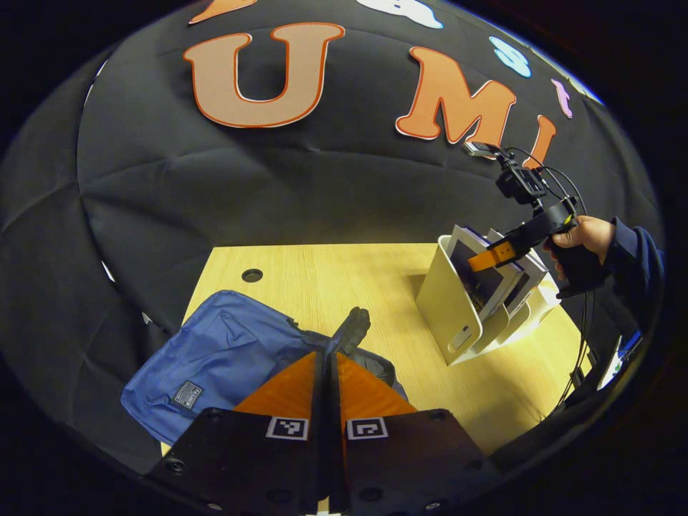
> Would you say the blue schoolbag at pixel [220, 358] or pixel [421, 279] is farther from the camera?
Pixel [421, 279] is farther.
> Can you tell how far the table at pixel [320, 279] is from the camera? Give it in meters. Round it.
Maybe 0.57 m.
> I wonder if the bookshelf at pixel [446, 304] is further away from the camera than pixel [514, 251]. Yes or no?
Yes.
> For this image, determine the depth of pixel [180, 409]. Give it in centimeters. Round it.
I'd say 17 cm.
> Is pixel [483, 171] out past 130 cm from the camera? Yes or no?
No.
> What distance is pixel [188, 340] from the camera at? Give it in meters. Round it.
Pixel [188, 340] sits about 0.26 m away.
